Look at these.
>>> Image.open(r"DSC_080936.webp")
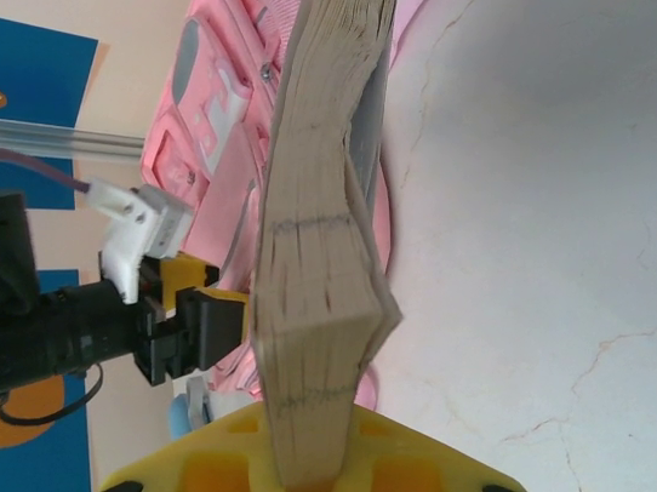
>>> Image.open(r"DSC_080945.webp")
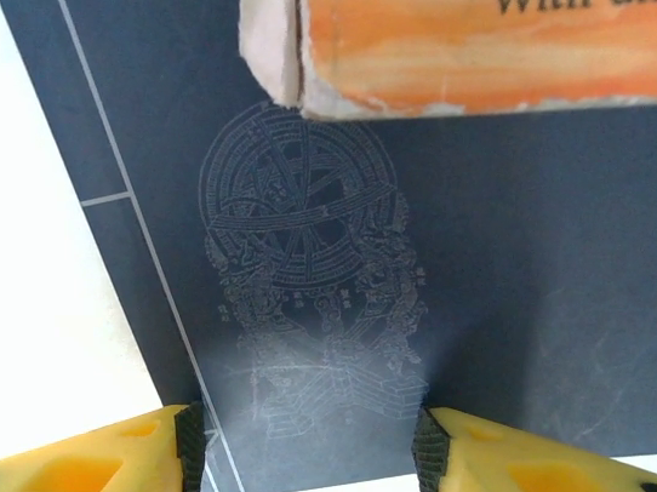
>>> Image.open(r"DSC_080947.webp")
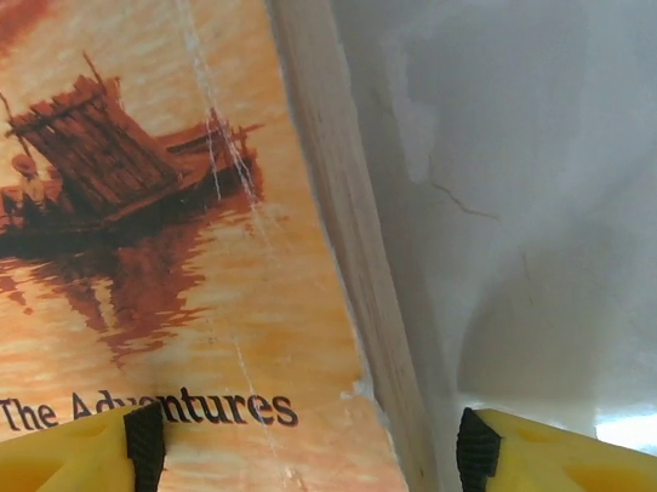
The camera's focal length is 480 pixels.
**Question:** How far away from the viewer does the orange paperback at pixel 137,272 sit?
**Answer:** 8.2 centimeters

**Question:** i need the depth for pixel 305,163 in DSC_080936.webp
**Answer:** 6.7 centimeters

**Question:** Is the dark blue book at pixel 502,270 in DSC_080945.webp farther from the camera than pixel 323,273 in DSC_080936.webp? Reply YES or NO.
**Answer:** YES

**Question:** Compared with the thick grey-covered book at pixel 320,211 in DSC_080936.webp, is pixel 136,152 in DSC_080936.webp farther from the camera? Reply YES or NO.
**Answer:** YES

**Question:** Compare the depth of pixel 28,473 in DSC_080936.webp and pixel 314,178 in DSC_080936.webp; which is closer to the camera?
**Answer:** Pixel 314,178 in DSC_080936.webp

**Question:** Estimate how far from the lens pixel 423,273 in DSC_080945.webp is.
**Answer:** 8.2 centimeters

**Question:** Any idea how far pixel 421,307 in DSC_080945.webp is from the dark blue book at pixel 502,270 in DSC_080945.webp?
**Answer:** 1.5 centimeters

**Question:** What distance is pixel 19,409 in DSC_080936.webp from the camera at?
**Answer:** 68.3 centimeters

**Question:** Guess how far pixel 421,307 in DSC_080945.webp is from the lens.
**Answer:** 8.5 centimeters

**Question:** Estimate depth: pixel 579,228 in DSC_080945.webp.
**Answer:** 8.0 centimeters

